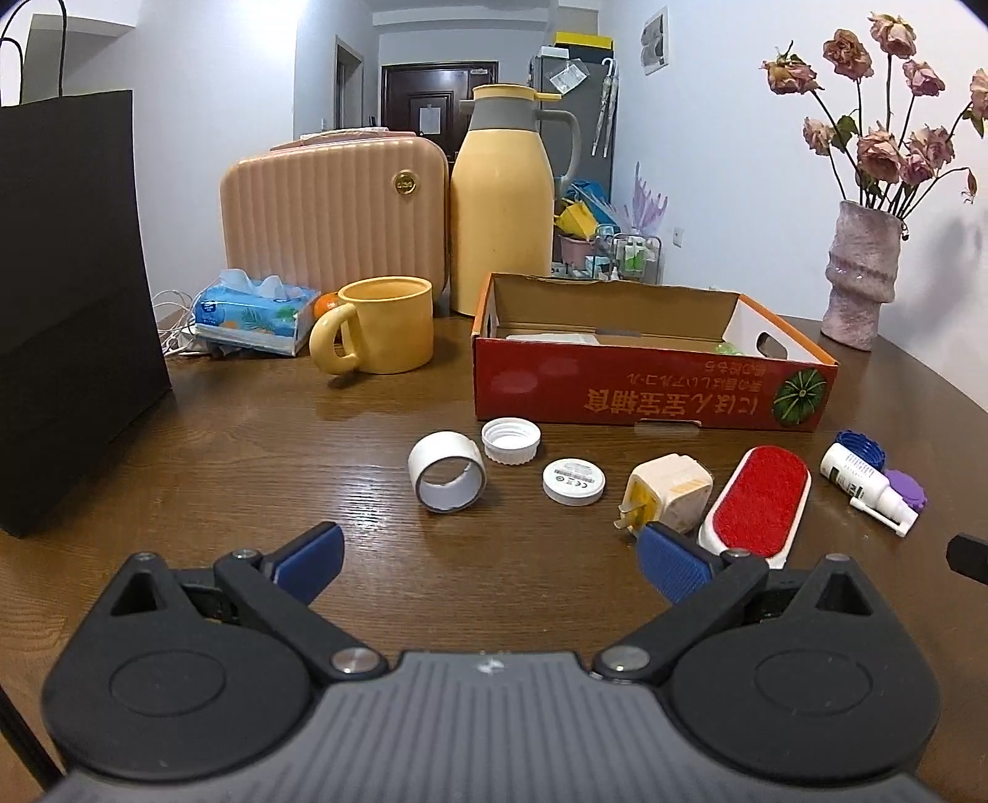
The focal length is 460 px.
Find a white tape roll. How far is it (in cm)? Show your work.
Position in the image: (446, 480)
Edges: (428, 433), (466, 508)
Size in the image = sqrt((466 - 428)**2 + (508 - 433)**2) = 84 px
Physical size ~ 5.1 cm
Distance from the camera = focal length * physical size / size in the image = 460 * 5.1 / 84 = 27.9 cm
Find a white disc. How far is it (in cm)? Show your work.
Position in the image: (574, 482)
Edges: (542, 482), (606, 482)
Size in the image = 606 - 542 = 64 px
Physical size ~ 4.1 cm
Distance from the camera = focal length * physical size / size in the image = 460 * 4.1 / 64 = 29.5 cm
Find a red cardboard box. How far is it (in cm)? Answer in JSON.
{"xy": [649, 386], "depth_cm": 34.2}
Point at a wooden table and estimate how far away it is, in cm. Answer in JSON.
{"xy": [247, 445], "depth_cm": 32.8}
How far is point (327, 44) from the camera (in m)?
2.303
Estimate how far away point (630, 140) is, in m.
2.289
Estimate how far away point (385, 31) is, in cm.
333.2
